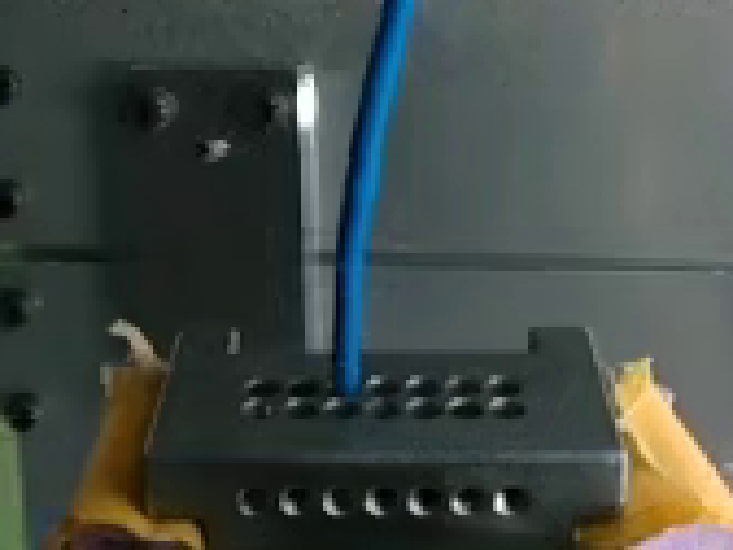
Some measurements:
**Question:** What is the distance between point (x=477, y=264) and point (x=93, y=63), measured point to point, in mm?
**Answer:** 111 millimetres

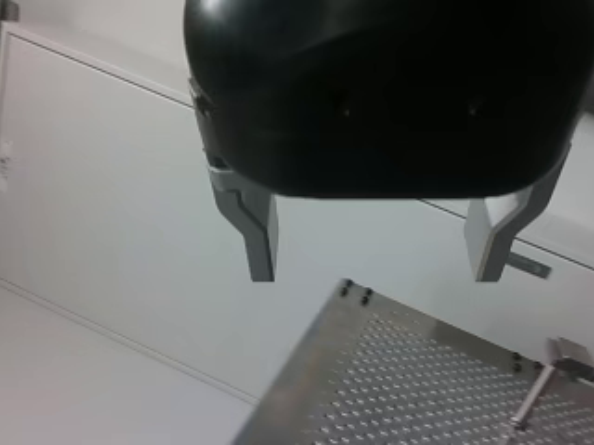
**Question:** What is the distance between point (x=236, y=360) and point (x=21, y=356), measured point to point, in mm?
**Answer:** 509 millimetres

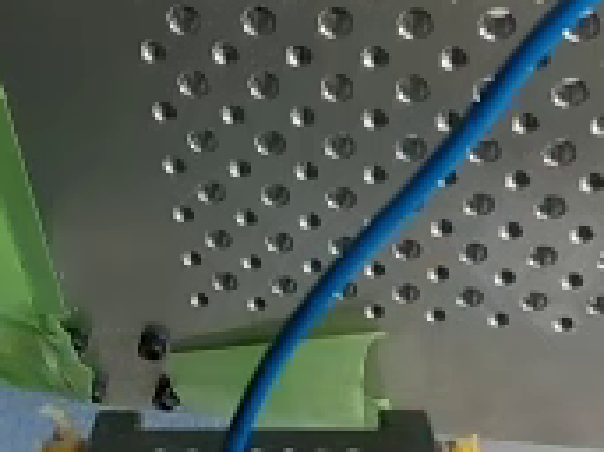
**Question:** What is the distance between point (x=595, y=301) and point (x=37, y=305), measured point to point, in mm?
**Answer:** 199 millimetres

